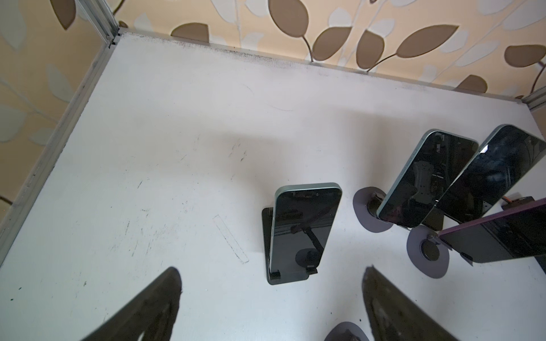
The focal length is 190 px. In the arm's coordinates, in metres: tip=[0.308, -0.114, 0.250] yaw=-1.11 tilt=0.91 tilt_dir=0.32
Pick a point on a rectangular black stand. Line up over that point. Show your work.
Rectangular black stand: at (288, 278)
Spot straight below the gripper: (246, 267)
Gap right in the picture ~ 0.065 m
Gap up in the picture ~ -0.017 m
Picture right, in the arm's axes = (cos(yaw), sin(yaw)) = (cos(-1.11), sin(-1.11)) = (0.445, -0.896)
Picture up, in the arm's axes = (-sin(yaw), cos(yaw)) = (0.896, 0.445)
Move = gap right * picture right + gap up * picture up = 0.065 * (0.445, -0.896) + (-0.017) * (0.896, 0.445) = (0.014, -0.066) m
New position = tip + move = (0.308, -0.114) + (0.014, -0.066) = (0.322, -0.180) m
Length of the move = sqrt(0.014**2 + (-0.066)**2) = 0.067 m
Already lined up (within 0.02 m)? 0.067 >= 0.02, so no
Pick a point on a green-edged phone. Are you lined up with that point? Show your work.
Green-edged phone: at (304, 230)
Spot straight below the gripper: (246, 267)
Gap right in the picture ~ 0.062 m
Gap up in the picture ~ 0.039 m
Picture right, in the arm's axes = (cos(yaw), sin(yaw)) = (cos(-1.11), sin(-1.11)) = (0.445, -0.896)
Picture up, in the arm's axes = (-sin(yaw), cos(yaw)) = (0.896, 0.445)
Move = gap right * picture right + gap up * picture up = 0.062 * (0.445, -0.896) + 0.039 * (0.896, 0.445) = (0.063, -0.038) m
New position = tip + move = (0.308, -0.114) + (0.063, -0.038) = (0.371, -0.152) m
Length of the move = sqrt(0.063**2 + (-0.038)**2) = 0.074 m
Lined up (within 0.02 m)? 0.074 >= 0.02, so no
